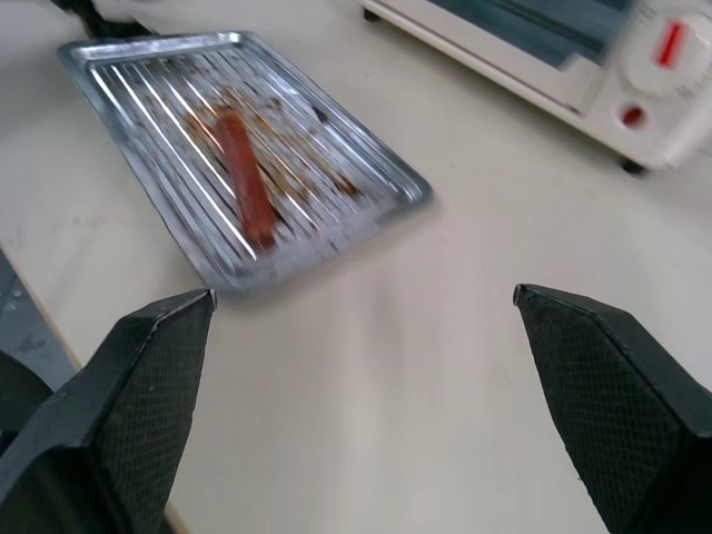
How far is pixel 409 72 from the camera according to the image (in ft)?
1.334

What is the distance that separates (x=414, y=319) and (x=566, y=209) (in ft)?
0.491

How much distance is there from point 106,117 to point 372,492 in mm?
258

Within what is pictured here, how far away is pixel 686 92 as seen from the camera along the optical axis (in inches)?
10.23

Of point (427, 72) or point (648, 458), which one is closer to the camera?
point (648, 458)

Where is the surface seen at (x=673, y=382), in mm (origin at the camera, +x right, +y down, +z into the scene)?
(46, 16, 61)

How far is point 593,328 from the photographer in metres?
0.074

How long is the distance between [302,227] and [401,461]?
0.431 ft

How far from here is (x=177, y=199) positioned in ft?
0.792

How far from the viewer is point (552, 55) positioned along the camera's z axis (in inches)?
12.38

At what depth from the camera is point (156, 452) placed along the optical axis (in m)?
0.069

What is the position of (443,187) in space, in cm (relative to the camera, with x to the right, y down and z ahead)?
(6.3, -5.4, 29.7)

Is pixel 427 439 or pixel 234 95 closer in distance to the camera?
pixel 427 439

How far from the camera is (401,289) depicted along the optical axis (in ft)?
0.768

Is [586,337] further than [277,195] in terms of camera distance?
No

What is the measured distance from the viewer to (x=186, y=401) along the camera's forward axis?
8.2 centimetres

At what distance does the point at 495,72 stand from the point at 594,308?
31.7cm

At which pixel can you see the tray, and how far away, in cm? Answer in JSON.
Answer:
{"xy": [168, 106], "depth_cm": 29.8}
